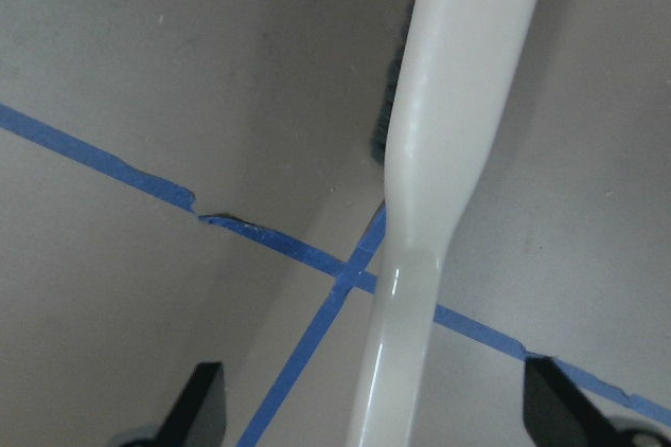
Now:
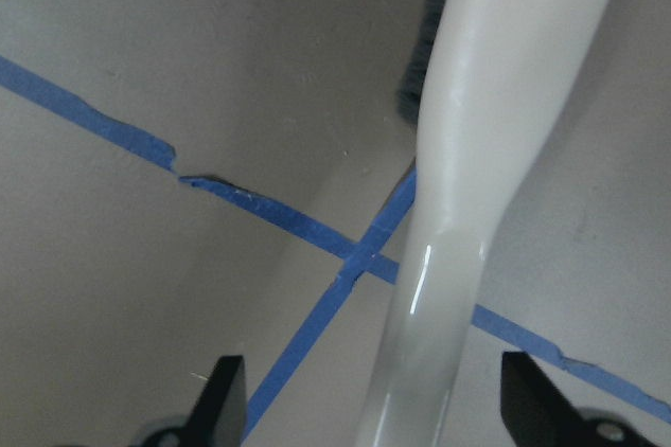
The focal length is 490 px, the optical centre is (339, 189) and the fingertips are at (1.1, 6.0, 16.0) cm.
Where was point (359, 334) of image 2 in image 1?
[352, 339]
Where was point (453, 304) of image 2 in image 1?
[417, 311]
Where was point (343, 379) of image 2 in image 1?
[341, 380]
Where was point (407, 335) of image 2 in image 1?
[383, 340]
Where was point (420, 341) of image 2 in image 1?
[393, 345]
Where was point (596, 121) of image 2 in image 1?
[530, 154]
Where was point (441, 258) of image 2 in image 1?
[406, 273]
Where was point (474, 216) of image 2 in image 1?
[432, 238]
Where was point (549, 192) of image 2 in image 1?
[499, 213]
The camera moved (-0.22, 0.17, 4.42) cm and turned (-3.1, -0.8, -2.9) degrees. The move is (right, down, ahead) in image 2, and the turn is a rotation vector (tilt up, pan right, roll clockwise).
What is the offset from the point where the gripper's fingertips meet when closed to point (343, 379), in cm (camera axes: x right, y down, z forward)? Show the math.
Same point in image 1: (341, 380)
Lens distortion: small
Corrected for the turn = (341, 380) rotated by (3.1, 0.8, 2.9) degrees = (339, 350)
Shift in y = 350 - 379 = -29 px
Pixels from centre = 350 - 189 = 161 px
Depth = (focal length * move down - pixels from centre * move ahead) / shift = (490 * 0.17 - 161 * 4.42) / (-29) = (83.3 - 711.62) / (-29) = -628.32 / (-29) = 21.7 cm
Right of the camera = (x - centre x) * depth / focal length = (343 - 339) * 21.7 / 490 = 0.2 cm
Down from the camera = (y - centre y) * depth / focal length = (379 - 189) * 21.7 / 490 = 8.4 cm
Offset = (right, down, depth) - fingertips = (0.2, 8.4, 21.7) - (1.1, 6.0, 16.0) = (-0.9, 2.4, 5.7) cm
Between the fingers? no
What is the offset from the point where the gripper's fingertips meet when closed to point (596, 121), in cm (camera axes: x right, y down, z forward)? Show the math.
Same point in image 1: (530, 154)
Lens distortion: small
Corrected for the turn = (530, 154) rotated by (3.1, 0.8, 2.9) degrees = (541, 137)
Shift in x = 541 - 596 = -55 px
Pixels from centre = 541 - 339 = 202 px
Depth = (focal length * move right - pixels from centre * move ahead) / shift = (490 * (-0.22) - 202 * 4.42) / (-55) = (-107.8 - 892.84) / (-55) = -1000.64 / (-55) = 18.2 cm
Right of the camera = (x - centre x) * depth / focal length = (596 - 339) * 18.2 / 490 = 9.5 cm
Down from the camera = (y - centre y) * depth / focal length = (121 - 189) * 18.2 / 490 = -2.5 cm
Offset = (right, down, depth) - fingertips = (9.5, -2.5, 18.2) - (1.1, 6.0, 16.0) = (8.4, -8.5, 2.2) cm
Between the fingers? no
